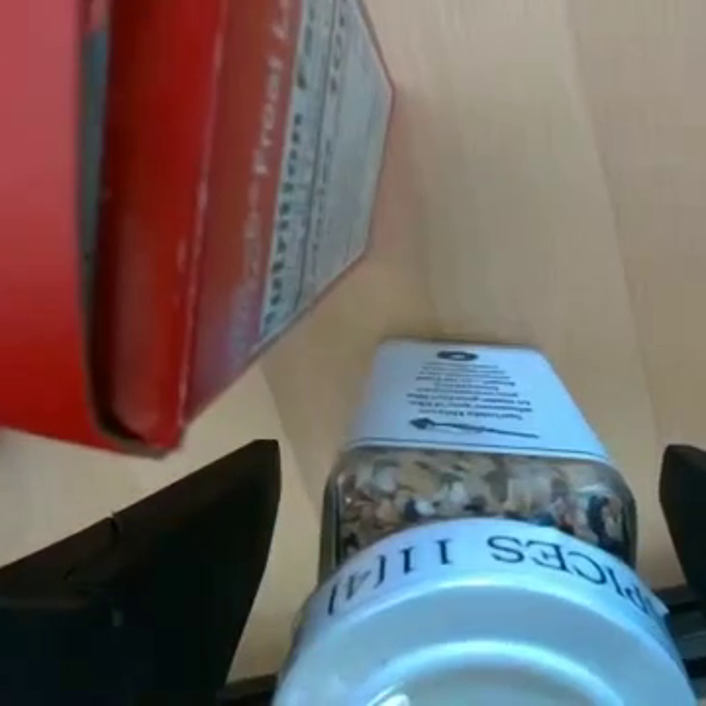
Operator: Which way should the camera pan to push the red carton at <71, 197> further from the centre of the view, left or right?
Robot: right
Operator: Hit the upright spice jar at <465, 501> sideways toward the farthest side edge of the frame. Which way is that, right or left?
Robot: left
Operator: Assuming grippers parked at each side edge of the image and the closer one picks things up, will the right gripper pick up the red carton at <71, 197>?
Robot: no
